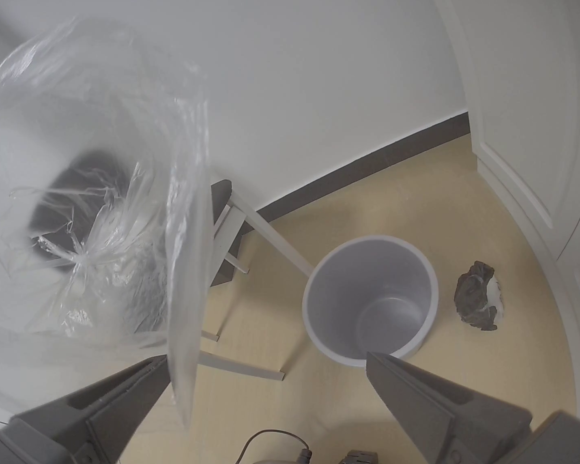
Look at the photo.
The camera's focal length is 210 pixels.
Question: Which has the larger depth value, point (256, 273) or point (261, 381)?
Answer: point (256, 273)

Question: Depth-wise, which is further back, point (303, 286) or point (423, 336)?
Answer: point (303, 286)

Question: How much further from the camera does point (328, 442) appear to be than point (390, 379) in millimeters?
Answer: 284 millimeters

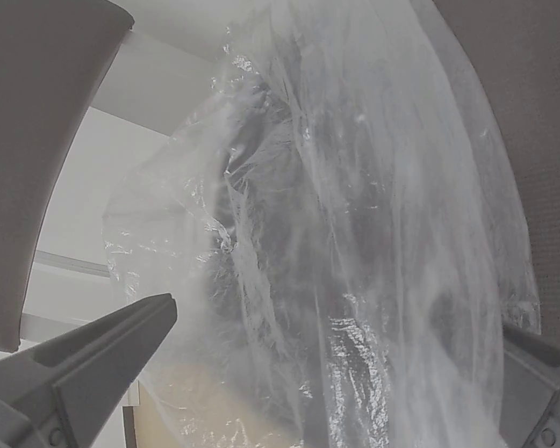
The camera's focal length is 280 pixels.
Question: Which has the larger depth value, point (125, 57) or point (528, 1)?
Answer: point (125, 57)

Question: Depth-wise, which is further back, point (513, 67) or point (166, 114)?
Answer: point (166, 114)

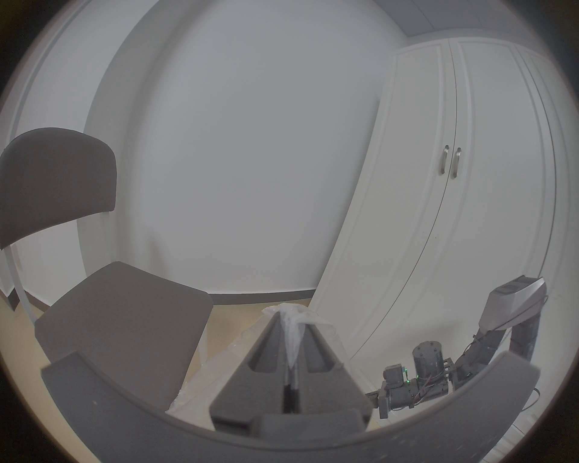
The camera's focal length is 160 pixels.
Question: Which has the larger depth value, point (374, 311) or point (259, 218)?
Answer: point (259, 218)

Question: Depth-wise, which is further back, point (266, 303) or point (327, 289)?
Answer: point (266, 303)

